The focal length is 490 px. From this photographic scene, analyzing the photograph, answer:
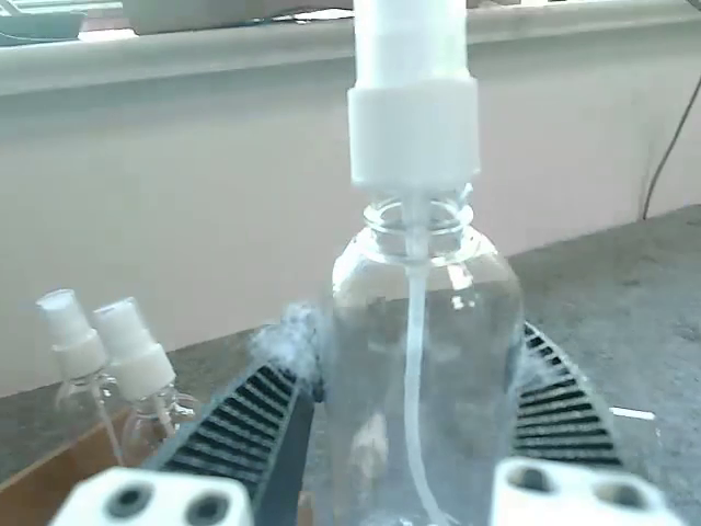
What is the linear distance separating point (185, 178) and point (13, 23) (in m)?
0.161

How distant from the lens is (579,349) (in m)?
0.397

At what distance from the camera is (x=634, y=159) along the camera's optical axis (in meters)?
0.619

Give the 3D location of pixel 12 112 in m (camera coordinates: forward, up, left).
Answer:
(0.379, 0.115, 0.259)

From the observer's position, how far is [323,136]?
47.2cm

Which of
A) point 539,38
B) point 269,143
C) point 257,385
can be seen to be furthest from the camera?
point 539,38

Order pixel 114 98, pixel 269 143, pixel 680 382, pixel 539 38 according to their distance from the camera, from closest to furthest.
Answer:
pixel 680 382
pixel 114 98
pixel 269 143
pixel 539 38

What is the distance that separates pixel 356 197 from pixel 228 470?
1.398 ft

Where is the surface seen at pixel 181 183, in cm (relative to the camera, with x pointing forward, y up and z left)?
(43.7, 6.9, 14.9)

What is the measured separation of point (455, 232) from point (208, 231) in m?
0.394

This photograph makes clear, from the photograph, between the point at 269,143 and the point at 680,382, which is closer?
the point at 680,382

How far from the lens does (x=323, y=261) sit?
50.3 centimetres

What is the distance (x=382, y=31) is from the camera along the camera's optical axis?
0.254ft

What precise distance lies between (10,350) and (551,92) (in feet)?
1.934

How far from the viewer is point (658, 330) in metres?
0.409

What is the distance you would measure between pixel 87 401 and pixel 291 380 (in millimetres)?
187

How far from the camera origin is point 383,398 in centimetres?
10.4

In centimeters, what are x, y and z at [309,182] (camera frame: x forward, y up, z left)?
(47.8, 7.7, 3.9)

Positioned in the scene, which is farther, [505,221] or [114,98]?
[505,221]

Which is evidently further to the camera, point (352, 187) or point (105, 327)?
point (352, 187)

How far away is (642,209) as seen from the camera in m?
0.646

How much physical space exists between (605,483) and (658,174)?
68.9 centimetres

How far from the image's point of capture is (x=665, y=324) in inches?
16.31
